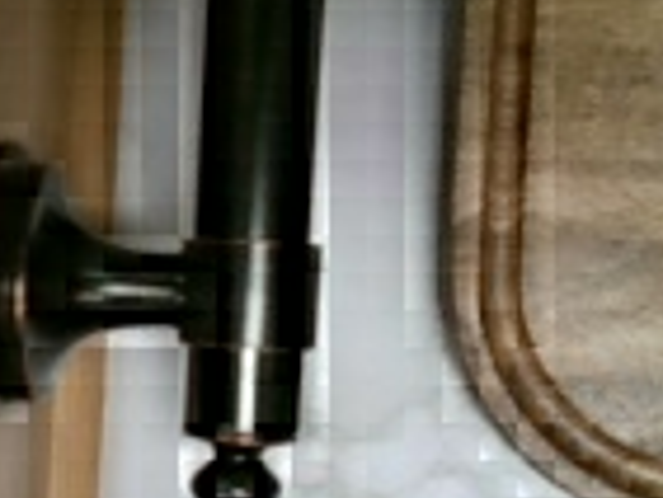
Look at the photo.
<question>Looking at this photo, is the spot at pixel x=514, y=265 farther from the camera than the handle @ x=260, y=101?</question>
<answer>Yes.</answer>
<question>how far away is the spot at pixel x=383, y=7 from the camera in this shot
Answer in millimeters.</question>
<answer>Depth: 343 mm.</answer>
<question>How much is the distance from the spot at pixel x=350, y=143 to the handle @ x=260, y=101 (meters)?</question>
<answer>roughly 0.089 m</answer>
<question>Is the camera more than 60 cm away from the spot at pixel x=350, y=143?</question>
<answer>No.</answer>
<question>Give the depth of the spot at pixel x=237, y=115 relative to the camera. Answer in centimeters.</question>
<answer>Its depth is about 25.6 cm.</answer>
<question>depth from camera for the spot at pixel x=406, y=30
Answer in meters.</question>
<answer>The spot at pixel x=406, y=30 sits about 0.342 m away.</answer>
